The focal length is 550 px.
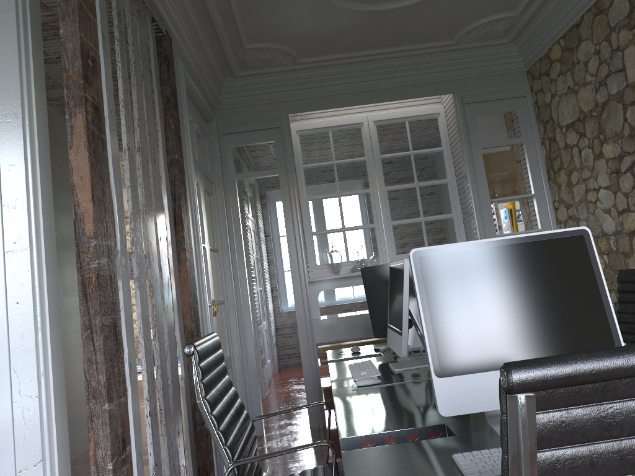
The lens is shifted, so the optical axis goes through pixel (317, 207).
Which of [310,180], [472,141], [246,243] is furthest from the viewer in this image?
[246,243]

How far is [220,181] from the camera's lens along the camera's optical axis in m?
4.62

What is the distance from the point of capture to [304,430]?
4.45 meters

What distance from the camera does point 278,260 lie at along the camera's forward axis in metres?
8.55

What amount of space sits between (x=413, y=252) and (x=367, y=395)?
812 millimetres

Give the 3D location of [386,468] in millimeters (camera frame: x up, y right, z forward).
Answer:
(-584, 154, 1225)

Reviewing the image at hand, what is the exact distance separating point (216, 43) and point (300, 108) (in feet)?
3.44

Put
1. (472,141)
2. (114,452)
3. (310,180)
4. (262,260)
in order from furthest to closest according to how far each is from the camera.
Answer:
(262,260) → (310,180) → (472,141) → (114,452)

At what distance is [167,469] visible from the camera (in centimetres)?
240

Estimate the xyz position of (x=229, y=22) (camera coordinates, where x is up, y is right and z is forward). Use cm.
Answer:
(127, -61, 377)

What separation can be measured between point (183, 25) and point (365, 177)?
2273 millimetres

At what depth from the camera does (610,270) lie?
3953mm

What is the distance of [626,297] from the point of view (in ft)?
9.24

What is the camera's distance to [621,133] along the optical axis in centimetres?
360

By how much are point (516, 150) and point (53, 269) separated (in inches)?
176

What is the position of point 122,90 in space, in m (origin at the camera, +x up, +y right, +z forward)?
(0.52, -0.87, 2.45)

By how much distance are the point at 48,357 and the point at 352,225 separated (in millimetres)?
3333

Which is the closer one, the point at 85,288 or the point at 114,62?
the point at 85,288

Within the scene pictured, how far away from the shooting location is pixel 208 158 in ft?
14.9

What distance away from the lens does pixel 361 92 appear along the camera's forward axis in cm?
488

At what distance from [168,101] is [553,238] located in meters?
2.40
